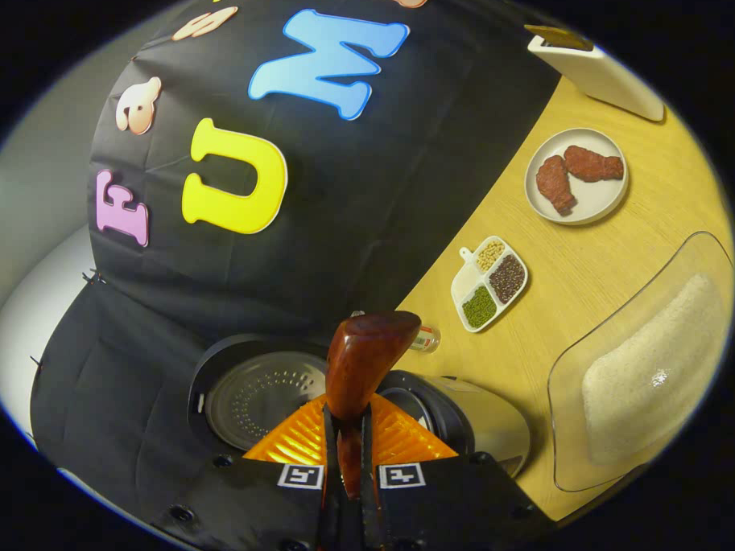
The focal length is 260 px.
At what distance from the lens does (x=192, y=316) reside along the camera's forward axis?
2.981 feet

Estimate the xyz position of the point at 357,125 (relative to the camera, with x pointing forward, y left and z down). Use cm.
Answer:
(49.8, 1.7, -38.6)

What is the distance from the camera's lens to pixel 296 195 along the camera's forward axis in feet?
2.001

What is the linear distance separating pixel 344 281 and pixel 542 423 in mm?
649

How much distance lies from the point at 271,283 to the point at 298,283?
3.57 inches

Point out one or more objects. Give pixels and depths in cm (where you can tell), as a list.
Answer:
- white holder (596, 69)
- open cooker (476, 419): 18.7 cm
- small bottle (427, 339): 51.1 cm
- spoon (365, 355): 8.4 cm

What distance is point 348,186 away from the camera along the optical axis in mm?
593

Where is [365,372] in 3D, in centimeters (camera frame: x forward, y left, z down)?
(8.8, 0.0, 3.9)

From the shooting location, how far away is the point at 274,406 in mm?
276

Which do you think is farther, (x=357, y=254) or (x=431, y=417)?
(x=357, y=254)

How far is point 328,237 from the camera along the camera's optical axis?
681 millimetres

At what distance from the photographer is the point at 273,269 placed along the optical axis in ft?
2.459

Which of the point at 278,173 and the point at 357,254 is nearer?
the point at 278,173

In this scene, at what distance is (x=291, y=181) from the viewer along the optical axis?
587mm

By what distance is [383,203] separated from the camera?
619 millimetres

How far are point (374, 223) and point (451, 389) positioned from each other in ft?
1.654

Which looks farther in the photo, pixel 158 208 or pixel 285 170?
pixel 158 208

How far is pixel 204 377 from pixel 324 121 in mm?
599
